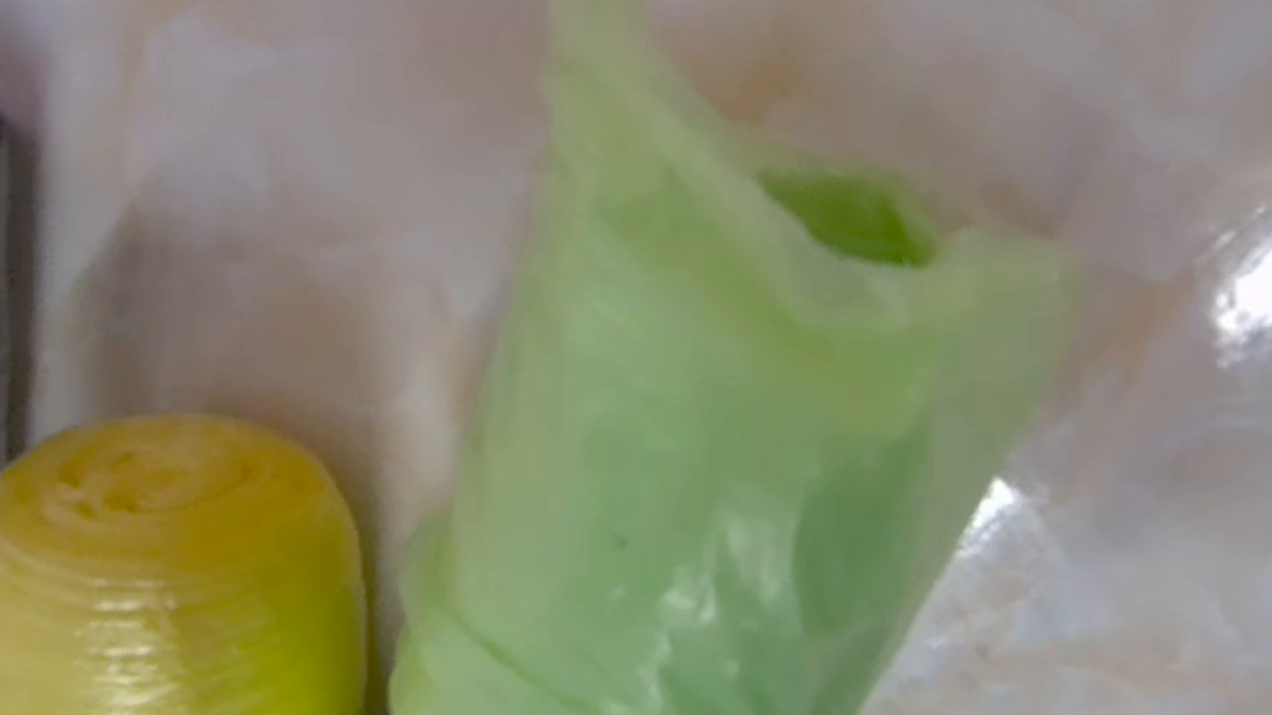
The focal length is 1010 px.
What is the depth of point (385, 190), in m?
0.132
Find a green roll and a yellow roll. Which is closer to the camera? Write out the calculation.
Green roll: pixel (765, 378), depth ≈ 7.8 cm
Yellow roll: pixel (159, 551), depth ≈ 11.6 cm
Comparison: 7.8 < 11.6
Answer: green roll
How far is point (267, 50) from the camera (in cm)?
12.9
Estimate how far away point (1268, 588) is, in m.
0.125
